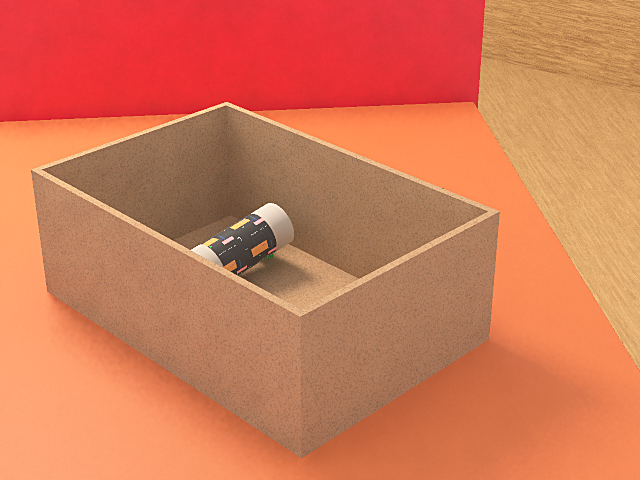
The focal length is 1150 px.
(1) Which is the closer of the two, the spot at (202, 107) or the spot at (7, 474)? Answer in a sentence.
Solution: Between the spot at (202, 107) and the spot at (7, 474), the one that comes first in depth is the spot at (7, 474).
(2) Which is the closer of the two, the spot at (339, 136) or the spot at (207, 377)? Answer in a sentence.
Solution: Between the spot at (339, 136) and the spot at (207, 377), the one that comes first in depth is the spot at (207, 377).
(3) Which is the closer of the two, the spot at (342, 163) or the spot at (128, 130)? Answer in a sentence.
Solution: Between the spot at (342, 163) and the spot at (128, 130), the one that comes first in depth is the spot at (342, 163).
